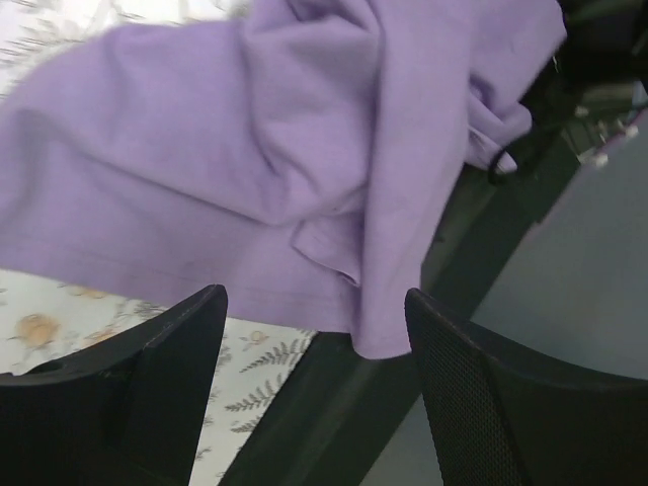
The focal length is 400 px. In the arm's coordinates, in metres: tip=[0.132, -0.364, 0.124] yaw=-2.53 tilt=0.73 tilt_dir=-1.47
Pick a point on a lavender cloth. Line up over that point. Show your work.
Lavender cloth: at (273, 156)
Going straight down, the gripper lands at: (245, 235)
Error right in the picture ≈ 0.017 m
Error up in the picture ≈ 0.048 m
Picture right, in the arm's axes = (cos(yaw), sin(yaw)) = (cos(-2.53), sin(-2.53)) = (-0.819, -0.574)
Picture up, in the arm's axes = (-sin(yaw), cos(yaw)) = (0.574, -0.819)
Move = error right * picture right + error up * picture up = 0.017 * (-0.819, -0.574) + 0.048 * (0.574, -0.819) = (0.014, -0.049) m
Target = tip + move = (0.132, -0.364) + (0.014, -0.049) = (0.146, -0.413) m
Distance to move = sqrt(0.014^2 + (-0.049)^2) = 0.051 m
Already lined up (within 0.02 m)? 0.051 >= 0.02, so no
